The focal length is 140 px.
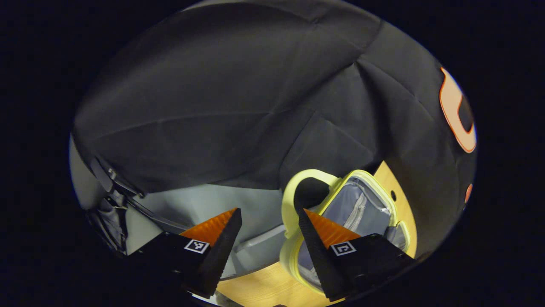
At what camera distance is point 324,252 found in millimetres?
66

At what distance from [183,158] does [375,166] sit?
799 millimetres

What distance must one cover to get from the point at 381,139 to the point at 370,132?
0.05 m

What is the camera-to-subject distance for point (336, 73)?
0.38 meters

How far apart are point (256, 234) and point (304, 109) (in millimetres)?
858

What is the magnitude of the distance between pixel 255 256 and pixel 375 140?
3.012 feet

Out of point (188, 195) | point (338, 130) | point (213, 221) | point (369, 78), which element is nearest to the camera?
point (213, 221)

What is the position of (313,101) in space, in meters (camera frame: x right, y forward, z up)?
(0.176, 0.514, 0.263)

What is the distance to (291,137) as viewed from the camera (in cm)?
64.8

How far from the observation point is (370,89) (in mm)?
316

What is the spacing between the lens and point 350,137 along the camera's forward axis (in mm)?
482

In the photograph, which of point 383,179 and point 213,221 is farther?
point 383,179

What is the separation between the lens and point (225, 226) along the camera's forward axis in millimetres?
103

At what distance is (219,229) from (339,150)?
1.925 ft

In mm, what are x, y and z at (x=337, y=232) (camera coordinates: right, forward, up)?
(56, 89, -74)

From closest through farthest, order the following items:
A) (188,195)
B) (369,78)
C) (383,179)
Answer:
(369,78), (383,179), (188,195)

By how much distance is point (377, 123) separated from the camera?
0.36 metres

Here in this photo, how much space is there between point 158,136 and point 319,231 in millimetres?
543

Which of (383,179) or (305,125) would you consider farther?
(305,125)

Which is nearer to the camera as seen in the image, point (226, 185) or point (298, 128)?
point (298, 128)

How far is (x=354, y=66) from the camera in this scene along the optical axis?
30.9 centimetres

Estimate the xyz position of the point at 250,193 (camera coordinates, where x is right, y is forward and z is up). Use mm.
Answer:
(-147, 894, -289)

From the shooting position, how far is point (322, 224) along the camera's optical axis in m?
0.11
